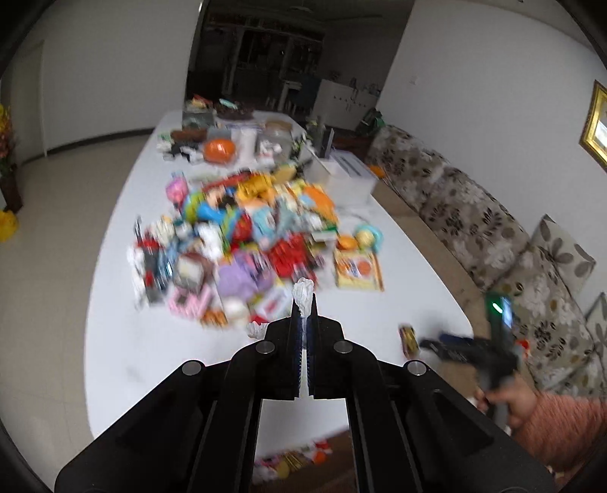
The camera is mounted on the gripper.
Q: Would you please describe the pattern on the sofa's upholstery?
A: The upholstery has a floral and leafy pattern in dark and light tones.
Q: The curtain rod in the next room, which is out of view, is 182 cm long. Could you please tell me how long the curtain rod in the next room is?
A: The curtain rod in the next room is 182 cm long.
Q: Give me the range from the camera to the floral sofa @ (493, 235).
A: about 111.8 cm
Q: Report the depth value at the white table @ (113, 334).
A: about 25.5 cm
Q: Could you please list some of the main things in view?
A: Table, colorful assorted items, sofa, cushions, black gripper, picture frame, person's hand
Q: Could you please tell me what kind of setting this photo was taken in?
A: An indoor living area
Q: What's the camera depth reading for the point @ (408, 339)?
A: about 39.1 cm
